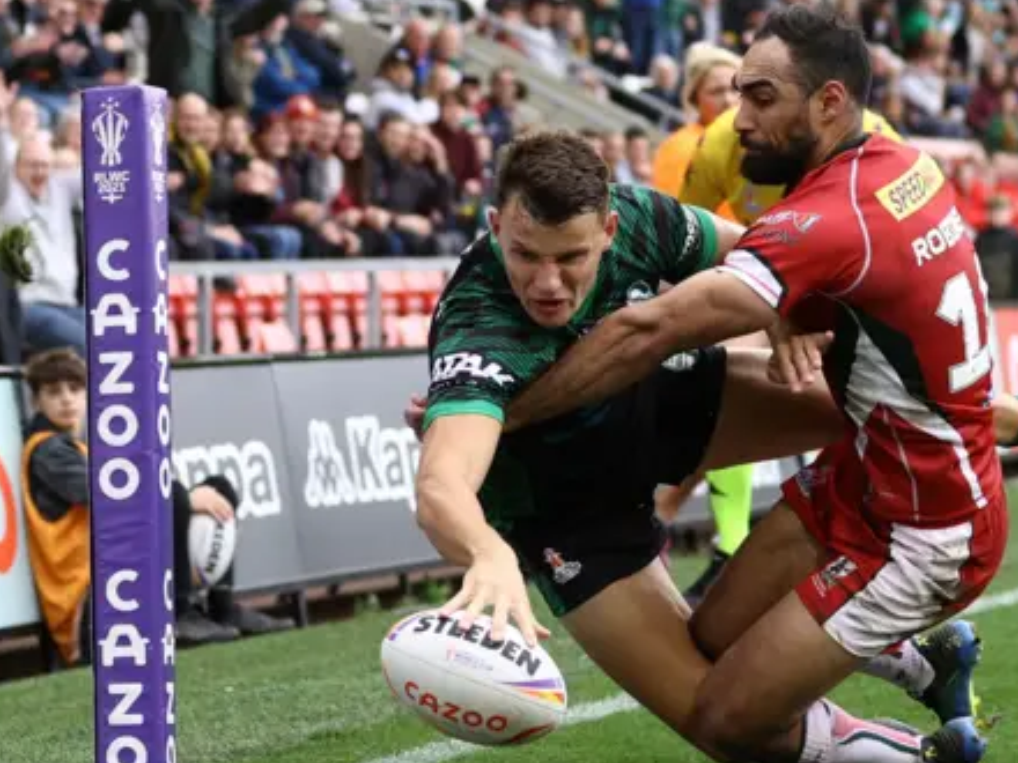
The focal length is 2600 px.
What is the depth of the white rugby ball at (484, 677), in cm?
507.0
